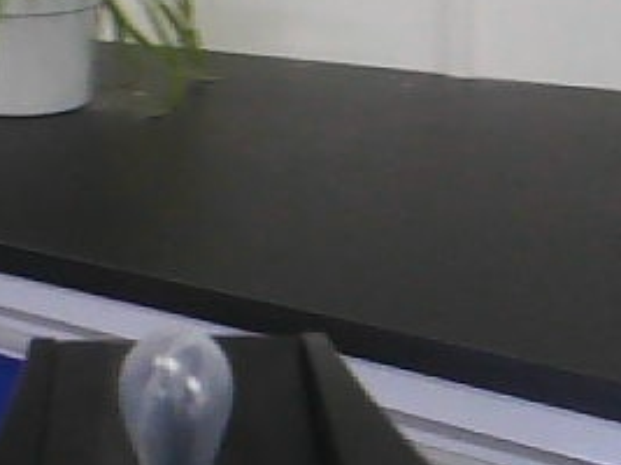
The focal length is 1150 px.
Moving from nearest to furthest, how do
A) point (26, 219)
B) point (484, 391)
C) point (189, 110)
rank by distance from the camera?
point (484, 391)
point (26, 219)
point (189, 110)

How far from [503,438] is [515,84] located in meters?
0.719

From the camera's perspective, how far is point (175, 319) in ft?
2.492

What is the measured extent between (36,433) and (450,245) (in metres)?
0.757

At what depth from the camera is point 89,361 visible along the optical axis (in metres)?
0.113

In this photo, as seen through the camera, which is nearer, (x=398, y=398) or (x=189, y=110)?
(x=398, y=398)

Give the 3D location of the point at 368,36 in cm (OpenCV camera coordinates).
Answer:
(7.4, -24.6, 143.5)

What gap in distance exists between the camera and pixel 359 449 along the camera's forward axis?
0.096m

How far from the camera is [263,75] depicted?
137.6 cm

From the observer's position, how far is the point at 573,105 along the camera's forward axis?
48.97 inches

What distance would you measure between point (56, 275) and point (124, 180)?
0.187 m

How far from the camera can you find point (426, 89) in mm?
1319

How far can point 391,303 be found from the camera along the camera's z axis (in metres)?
0.745

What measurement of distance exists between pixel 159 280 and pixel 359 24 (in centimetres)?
75.0

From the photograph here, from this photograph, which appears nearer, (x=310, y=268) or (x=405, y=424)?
(x=405, y=424)

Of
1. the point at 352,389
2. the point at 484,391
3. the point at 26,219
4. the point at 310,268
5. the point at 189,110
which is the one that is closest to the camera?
the point at 352,389

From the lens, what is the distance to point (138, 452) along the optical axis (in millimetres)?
97

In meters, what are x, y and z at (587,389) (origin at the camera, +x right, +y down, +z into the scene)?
(0.147, 0.083, 0.653)

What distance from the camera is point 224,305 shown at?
747 millimetres

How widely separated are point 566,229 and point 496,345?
225 mm

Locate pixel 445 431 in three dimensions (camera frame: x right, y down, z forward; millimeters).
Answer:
(79, 118, 716)

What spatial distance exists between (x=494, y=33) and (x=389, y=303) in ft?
2.314
